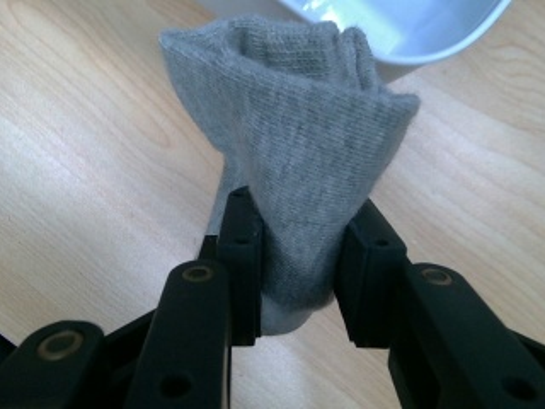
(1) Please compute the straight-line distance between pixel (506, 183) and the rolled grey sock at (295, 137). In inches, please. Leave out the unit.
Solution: 7
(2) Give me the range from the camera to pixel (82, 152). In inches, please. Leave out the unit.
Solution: 7
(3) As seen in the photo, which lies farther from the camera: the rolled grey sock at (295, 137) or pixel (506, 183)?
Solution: pixel (506, 183)
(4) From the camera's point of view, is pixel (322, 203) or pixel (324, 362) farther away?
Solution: pixel (324, 362)
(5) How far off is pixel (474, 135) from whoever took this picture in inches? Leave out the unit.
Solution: 8
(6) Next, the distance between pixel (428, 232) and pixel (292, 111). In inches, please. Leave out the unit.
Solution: 6
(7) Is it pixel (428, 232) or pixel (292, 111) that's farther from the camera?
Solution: pixel (428, 232)
